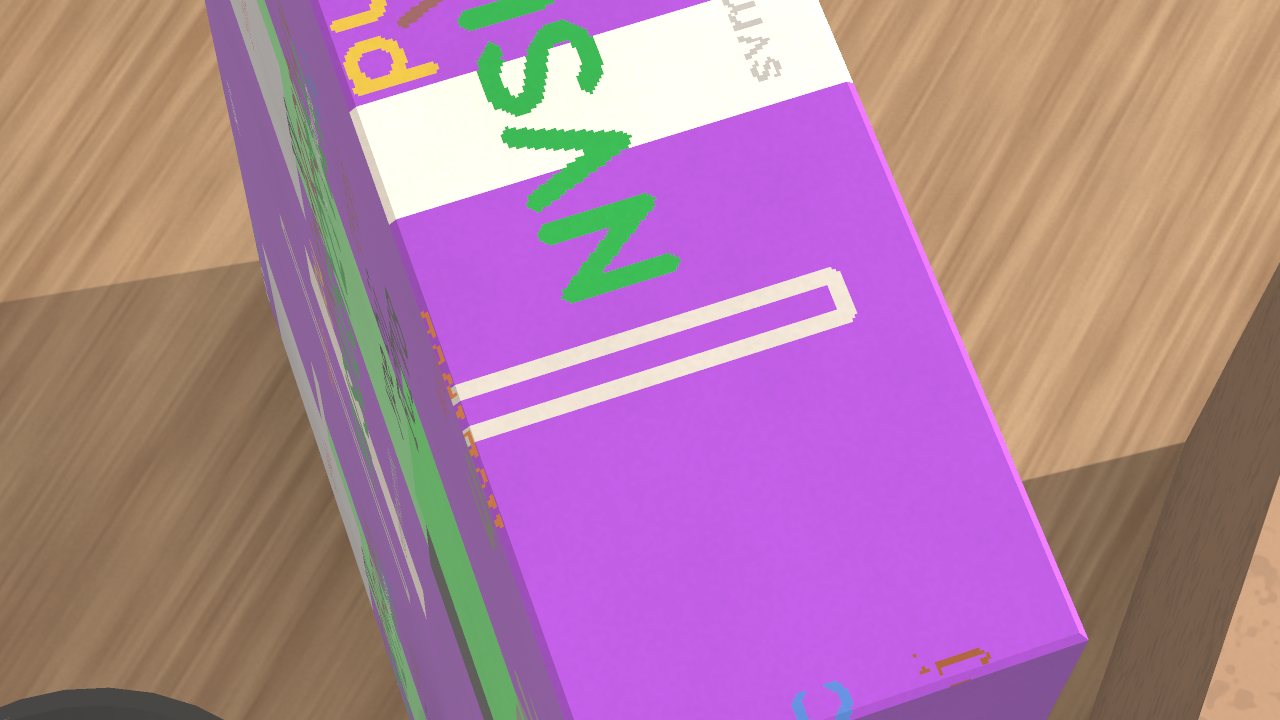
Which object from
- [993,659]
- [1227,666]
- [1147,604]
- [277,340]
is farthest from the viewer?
[277,340]

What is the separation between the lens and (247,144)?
54.7cm

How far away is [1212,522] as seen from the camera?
1.620ft

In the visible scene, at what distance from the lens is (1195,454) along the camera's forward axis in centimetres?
59.9

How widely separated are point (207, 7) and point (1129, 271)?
222 mm

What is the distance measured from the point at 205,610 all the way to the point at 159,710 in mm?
122

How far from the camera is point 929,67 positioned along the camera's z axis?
67.9 centimetres

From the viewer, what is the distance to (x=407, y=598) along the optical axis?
0.500 meters

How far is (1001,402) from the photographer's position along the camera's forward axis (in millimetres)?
650

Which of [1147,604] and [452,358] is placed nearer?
[452,358]

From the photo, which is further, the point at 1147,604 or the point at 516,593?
the point at 1147,604

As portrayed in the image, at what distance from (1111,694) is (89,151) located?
24.6cm

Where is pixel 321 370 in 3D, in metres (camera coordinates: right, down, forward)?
(-0.055, 0.002, 0.539)

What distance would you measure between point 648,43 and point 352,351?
123 mm

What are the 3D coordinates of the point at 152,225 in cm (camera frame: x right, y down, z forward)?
(-10.3, -2.8, 66.0)

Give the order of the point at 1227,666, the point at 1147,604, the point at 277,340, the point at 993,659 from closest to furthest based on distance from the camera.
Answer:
the point at 993,659
the point at 1227,666
the point at 1147,604
the point at 277,340

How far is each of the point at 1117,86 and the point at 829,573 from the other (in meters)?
0.385

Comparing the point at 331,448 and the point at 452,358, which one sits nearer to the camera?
the point at 452,358

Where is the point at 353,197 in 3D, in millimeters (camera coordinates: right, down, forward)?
(-33, -19, 360)

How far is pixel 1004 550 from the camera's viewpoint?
31.3cm

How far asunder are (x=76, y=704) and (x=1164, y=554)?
0.668 feet

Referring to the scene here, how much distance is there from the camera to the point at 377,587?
0.582m

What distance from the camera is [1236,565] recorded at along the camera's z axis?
42.4cm
